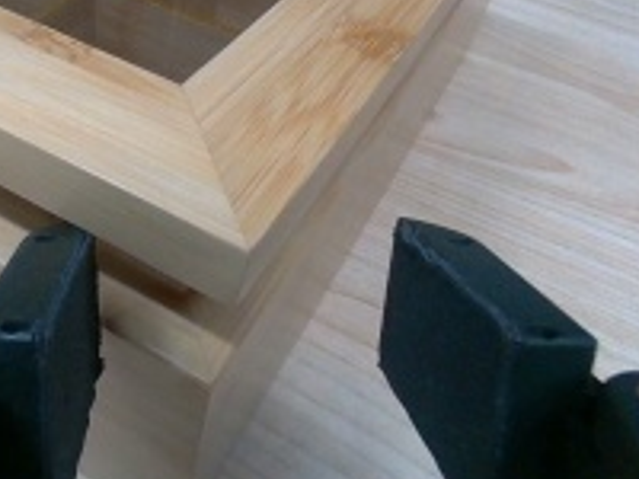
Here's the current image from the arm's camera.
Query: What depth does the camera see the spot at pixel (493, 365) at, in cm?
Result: Estimated at 7.9 cm.
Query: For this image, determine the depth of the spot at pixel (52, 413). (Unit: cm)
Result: 6.8 cm, roughly.
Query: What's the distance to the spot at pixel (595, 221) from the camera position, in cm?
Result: It's roughly 25.7 cm from the lens.
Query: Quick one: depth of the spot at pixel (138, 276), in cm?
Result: It's roughly 9.4 cm from the lens.
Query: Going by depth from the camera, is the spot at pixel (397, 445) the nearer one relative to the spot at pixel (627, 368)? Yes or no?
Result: yes
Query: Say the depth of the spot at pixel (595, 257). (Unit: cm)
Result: Roughly 24.6 cm from the viewpoint.
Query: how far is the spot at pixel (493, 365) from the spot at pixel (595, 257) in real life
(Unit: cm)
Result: Around 18.1 cm.
